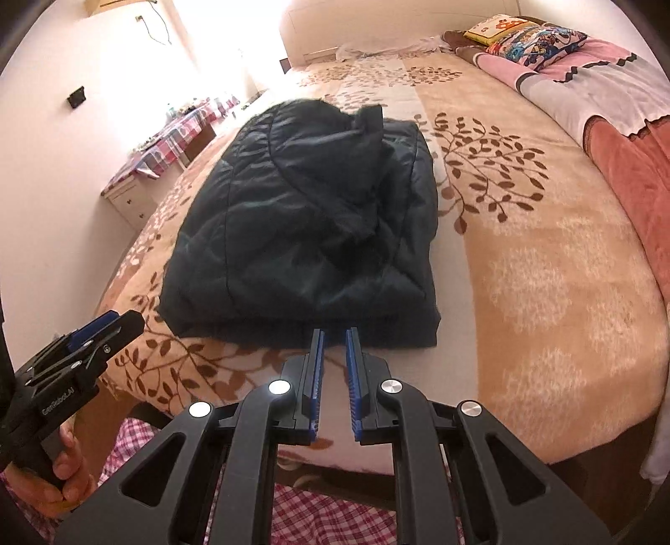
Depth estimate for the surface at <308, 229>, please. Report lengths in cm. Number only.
17.9

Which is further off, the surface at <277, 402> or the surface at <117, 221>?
surface at <117, 221>

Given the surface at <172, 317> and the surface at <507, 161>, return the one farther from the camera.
surface at <507, 161>

